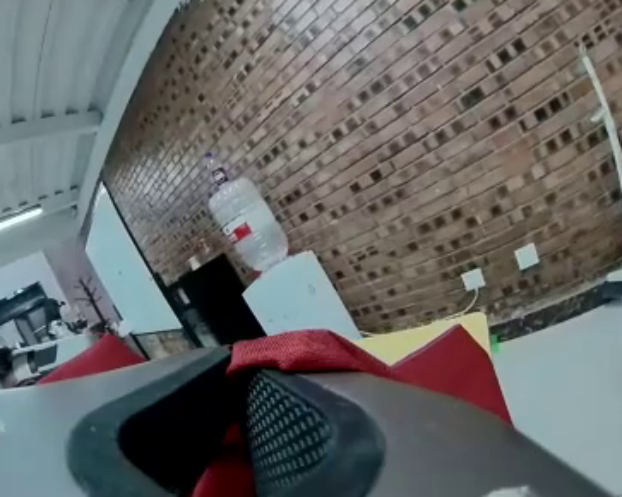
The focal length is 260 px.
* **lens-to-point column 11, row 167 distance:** 1.4 m.
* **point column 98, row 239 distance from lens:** 1.3 m.
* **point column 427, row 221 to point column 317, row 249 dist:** 0.6 m.
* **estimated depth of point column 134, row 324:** 1.7 m.
